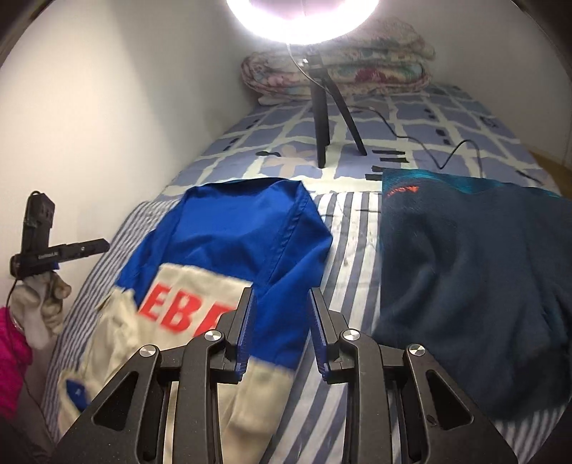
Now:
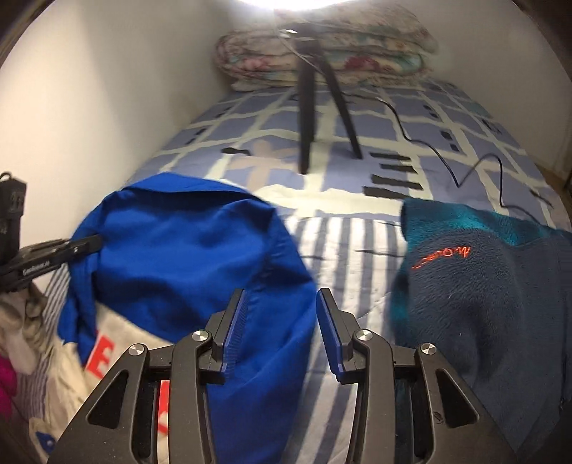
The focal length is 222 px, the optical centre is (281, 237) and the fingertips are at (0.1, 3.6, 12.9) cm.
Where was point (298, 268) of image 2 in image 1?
[316, 218]
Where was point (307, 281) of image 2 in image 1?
[323, 233]
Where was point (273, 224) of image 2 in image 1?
[299, 189]
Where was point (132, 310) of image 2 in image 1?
[188, 257]
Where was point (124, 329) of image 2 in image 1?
[181, 274]
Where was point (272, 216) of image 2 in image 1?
[298, 185]
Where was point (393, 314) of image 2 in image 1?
[380, 249]
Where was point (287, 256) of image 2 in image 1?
[308, 207]
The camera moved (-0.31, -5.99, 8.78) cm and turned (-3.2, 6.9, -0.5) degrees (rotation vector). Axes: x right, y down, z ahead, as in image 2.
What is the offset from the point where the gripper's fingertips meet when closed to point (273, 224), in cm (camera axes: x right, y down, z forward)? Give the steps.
In image 1: (299, 189)
Lens distortion: small
With the camera's turn undone = (299, 189) rotated by (3.2, -6.9, 0.5) degrees = (273, 176)
Parallax in y = 176 - 224 = -48 px
Pixels from centre = 176 - 237 = -61 px
Depth = (focal length * move down - pixels from centre * move ahead) / parallax = (222 * (-5.99) - (-61) * 8.78) / (-48) = (-1329.78 - (-535.58)) / (-48) = -794.2 / (-48) = 16.5 cm
Right of the camera = (x - centre x) * depth / focal length = (273 - 281) * 16.5 / 222 = -0.6 cm
Down from the camera = (y - centre y) * depth / focal length = (224 - 237) * 16.5 / 222 = -1.0 cm
Offset = (right, down, depth) - fingertips = (-0.6, -1.0, 16.5) - (0.1, 3.6, 12.9) = (-0.7, -4.6, 3.6) cm
Would the fingertips close on that exact spot? no
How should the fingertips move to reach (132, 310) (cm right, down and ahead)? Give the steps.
In image 1: (188, 257)
Lens distortion: too large to triangulate
Depth by eye ≈ 16.9 cm
Right of the camera ≈ -14.3 cm
Down from the camera ≈ 7.0 cm
Offset = (right, down, depth) - fingertips = (-14.3, 7.0, 16.9) - (0.1, 3.6, 12.9) = (-14.4, 3.4, 4.0) cm
Would the fingertips close on that exact spot? no
